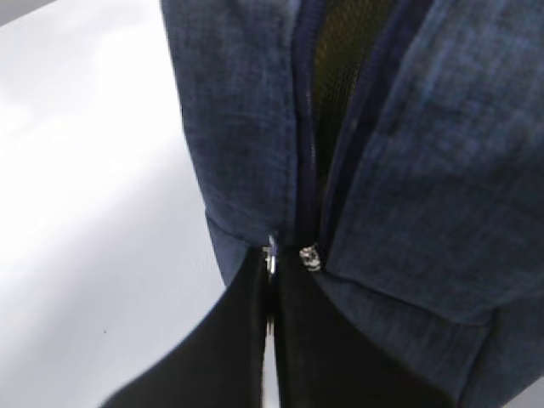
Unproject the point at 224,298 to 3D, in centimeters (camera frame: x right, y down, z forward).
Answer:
(-1.0, 2.4, 8.9)

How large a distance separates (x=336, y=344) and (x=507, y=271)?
43 mm

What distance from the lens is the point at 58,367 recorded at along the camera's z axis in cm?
21.6

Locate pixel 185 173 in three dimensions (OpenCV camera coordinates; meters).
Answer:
(-0.063, -0.011, 0.297)

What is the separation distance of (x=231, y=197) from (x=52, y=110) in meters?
0.32

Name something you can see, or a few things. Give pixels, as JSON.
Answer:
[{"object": "small silver slider", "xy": [310, 257]}]

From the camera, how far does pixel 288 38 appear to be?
9.1cm

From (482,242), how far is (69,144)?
0.33 meters

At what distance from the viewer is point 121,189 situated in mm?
296

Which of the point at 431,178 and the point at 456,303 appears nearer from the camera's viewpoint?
the point at 431,178

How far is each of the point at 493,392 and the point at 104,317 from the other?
0.19m

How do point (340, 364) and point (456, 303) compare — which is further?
point (456, 303)

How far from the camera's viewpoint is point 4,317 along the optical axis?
241mm

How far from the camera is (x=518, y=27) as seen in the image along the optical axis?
0.07m

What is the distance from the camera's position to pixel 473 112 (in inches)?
2.79

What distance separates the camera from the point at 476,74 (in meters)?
0.07

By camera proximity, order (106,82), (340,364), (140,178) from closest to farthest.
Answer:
(340,364), (140,178), (106,82)

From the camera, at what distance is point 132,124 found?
34.7cm
